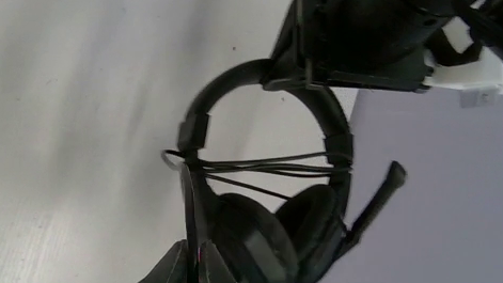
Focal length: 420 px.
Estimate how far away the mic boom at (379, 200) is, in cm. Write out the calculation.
Real size ≈ 8.2 cm
Edges: (347, 251), (402, 166)
Apparent size = sqrt((402 - 347)^2 + (251 - 166)^2) = 101 px
Distance = focal length * real size / apparent size = 420 * 8.2 / 101 = 34.1 cm
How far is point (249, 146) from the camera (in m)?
0.60
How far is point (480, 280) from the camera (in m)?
0.60
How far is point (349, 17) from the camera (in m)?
0.26
